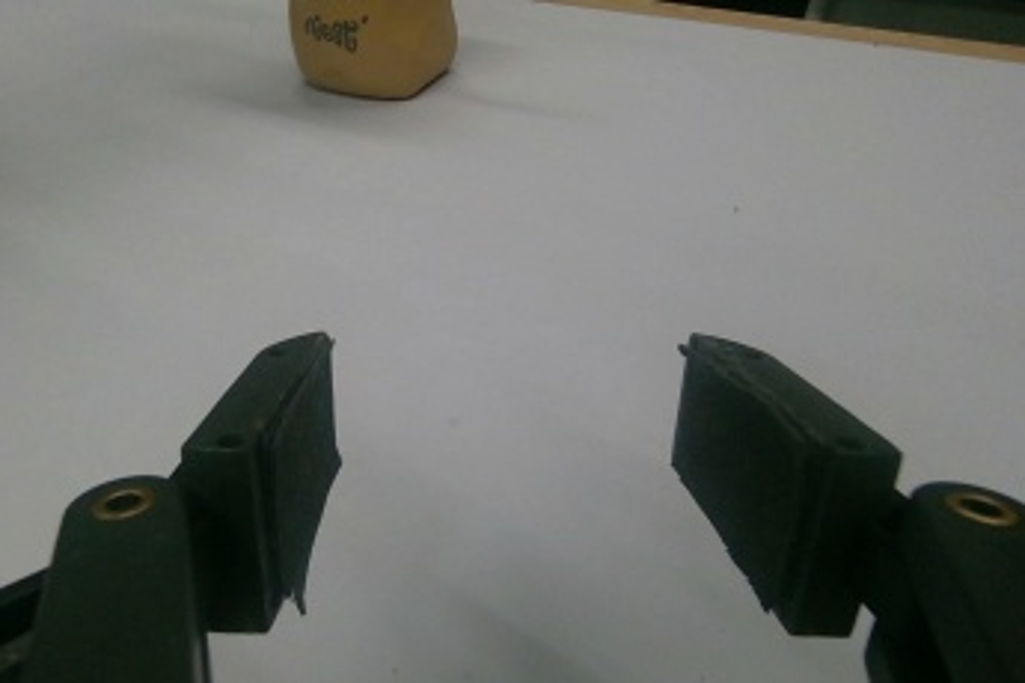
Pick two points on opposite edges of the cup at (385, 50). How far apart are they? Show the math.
Physical size ≈ 8.0 cm
Edges: (295, 50), (456, 50)
Apparent size = 456 − 295 = 161 px
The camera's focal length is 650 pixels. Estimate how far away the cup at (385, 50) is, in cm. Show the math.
Depth = focal length × physical size / apparent size = 650 × 8.0 / 161 = 32.3 cm
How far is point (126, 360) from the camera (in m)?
0.198
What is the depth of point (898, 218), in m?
0.225
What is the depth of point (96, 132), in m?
0.316
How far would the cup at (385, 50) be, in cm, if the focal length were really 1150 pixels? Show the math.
Depth = focal length × physical size / apparent size = 1150 × 8.0 / 161 = 57.1 cm
